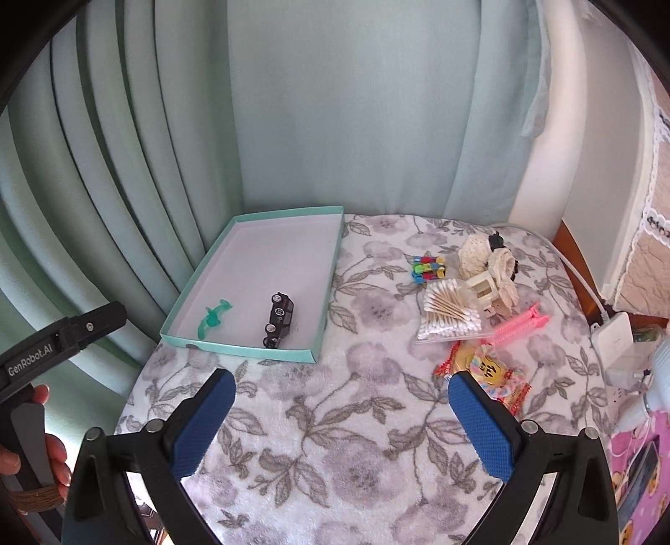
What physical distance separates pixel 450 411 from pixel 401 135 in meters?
0.38

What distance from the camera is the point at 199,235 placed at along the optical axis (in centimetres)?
41.6

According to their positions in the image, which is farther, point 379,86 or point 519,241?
point 519,241

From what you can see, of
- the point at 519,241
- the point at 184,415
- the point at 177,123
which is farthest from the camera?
the point at 519,241

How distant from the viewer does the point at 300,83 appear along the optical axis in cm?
29.3

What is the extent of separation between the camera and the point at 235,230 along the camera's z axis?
497 mm

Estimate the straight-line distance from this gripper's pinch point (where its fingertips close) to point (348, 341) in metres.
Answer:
0.17

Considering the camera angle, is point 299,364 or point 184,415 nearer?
point 184,415

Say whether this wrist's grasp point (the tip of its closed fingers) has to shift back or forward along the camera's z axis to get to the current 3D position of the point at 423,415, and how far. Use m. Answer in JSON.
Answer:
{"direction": "forward", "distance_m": 0.098}

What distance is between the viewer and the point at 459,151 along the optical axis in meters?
0.33

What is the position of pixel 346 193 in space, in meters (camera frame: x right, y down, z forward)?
(0.014, -0.187, 0.449)

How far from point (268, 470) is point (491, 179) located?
510 mm

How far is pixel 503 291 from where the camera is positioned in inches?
9.85

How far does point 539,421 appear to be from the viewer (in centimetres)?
18.9

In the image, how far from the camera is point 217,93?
1.004ft

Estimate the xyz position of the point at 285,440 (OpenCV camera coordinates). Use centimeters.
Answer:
(-5.4, 14.6, 22.6)

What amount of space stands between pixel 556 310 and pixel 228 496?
47.4cm

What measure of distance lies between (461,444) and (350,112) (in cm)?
45.8

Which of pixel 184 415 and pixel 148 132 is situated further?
pixel 148 132

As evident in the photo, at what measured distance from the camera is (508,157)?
0.996 feet

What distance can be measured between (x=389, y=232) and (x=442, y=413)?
308 mm

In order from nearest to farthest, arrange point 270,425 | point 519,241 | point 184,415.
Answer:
1. point 184,415
2. point 270,425
3. point 519,241

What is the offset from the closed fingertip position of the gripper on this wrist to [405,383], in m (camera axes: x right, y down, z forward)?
(0.068, 0.056, 0.125)

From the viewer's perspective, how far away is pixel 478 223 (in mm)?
427

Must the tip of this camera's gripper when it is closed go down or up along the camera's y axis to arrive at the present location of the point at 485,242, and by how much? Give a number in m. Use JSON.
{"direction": "up", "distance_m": 0.108}

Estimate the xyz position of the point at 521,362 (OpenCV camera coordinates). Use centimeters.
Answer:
(21.4, 7.9, 24.1)

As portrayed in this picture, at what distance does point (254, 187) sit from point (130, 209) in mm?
256
